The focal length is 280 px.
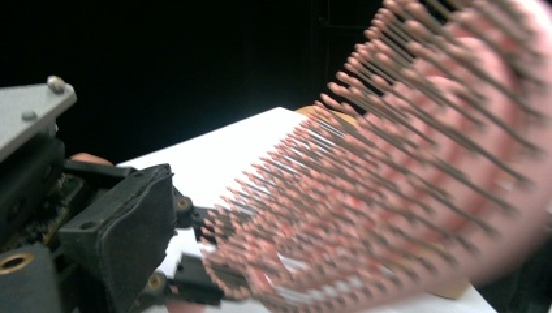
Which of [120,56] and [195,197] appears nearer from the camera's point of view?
[195,197]

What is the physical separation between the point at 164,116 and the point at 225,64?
351mm

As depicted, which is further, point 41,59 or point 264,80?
point 264,80

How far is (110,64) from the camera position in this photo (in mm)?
969

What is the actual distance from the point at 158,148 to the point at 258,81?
56.4cm

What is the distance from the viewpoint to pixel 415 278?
6.4 cm

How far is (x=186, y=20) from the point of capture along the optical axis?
1.077 metres

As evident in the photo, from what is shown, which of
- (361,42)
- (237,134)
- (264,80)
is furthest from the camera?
(264,80)

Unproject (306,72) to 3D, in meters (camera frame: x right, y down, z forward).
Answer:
(0.159, -0.427, 1.441)

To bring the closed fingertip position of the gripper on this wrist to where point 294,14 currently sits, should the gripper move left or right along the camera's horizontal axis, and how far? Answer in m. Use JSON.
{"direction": "right", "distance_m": 0.085}

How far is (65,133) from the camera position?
3.164 feet

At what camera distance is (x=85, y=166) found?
150 mm

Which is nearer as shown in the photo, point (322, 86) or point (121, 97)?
point (121, 97)

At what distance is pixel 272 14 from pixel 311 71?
1.041 feet

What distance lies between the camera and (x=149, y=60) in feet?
3.421

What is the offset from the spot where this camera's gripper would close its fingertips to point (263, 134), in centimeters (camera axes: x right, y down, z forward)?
(-3.0, -4.5, 40.2)

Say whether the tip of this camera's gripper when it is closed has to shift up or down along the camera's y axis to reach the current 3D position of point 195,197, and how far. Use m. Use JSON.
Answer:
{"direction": "down", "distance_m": 0.046}

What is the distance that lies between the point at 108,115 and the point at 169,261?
0.935 m

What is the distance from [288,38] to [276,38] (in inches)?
2.87

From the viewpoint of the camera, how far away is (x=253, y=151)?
0.462 m

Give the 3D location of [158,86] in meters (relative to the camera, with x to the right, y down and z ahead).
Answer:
(-0.456, -0.271, 1.099)

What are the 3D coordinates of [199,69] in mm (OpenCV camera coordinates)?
(-316, -362, 1183)

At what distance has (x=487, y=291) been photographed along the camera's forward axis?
0.232 m

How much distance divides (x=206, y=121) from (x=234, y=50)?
0.344 metres

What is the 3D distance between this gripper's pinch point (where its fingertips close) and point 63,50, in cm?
107.8

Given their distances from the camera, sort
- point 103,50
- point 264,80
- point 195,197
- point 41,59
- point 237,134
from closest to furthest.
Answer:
1. point 195,197
2. point 237,134
3. point 41,59
4. point 103,50
5. point 264,80

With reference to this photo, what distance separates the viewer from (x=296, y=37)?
141.1 centimetres
